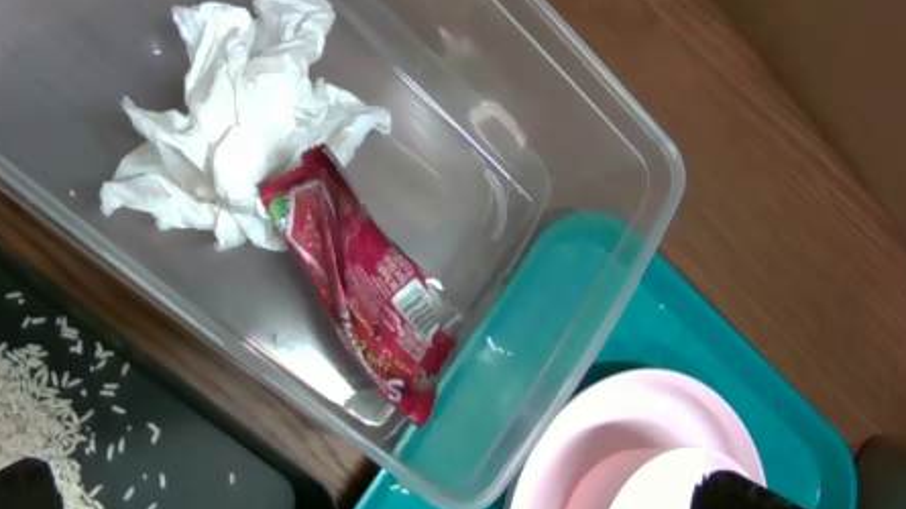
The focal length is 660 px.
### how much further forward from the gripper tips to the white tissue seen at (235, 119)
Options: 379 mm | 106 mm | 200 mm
200 mm

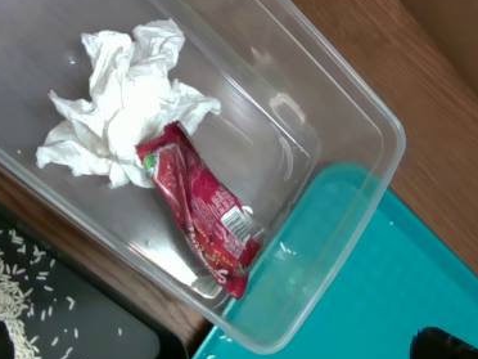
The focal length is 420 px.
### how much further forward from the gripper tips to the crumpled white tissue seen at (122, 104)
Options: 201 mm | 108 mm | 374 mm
201 mm

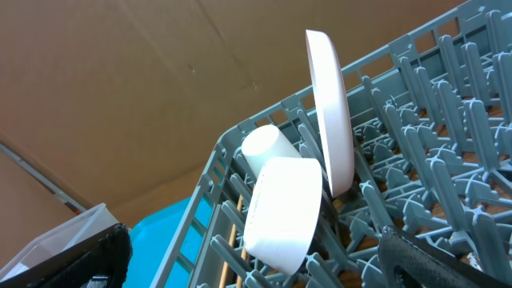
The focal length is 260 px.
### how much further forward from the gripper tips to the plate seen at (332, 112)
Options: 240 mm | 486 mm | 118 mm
118 mm

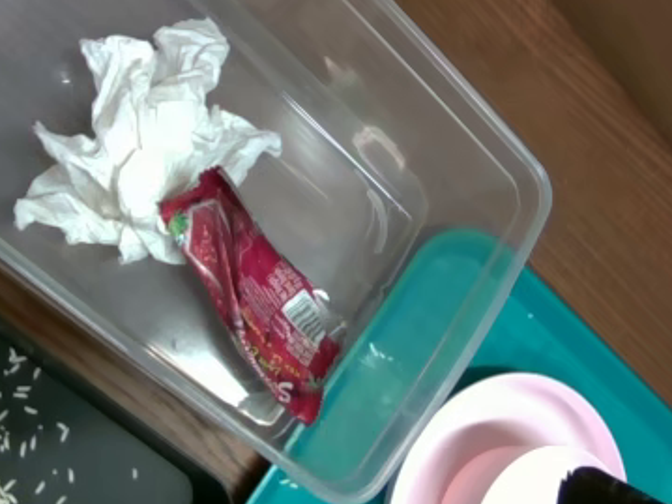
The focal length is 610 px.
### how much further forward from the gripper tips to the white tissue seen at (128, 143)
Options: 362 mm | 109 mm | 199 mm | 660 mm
199 mm

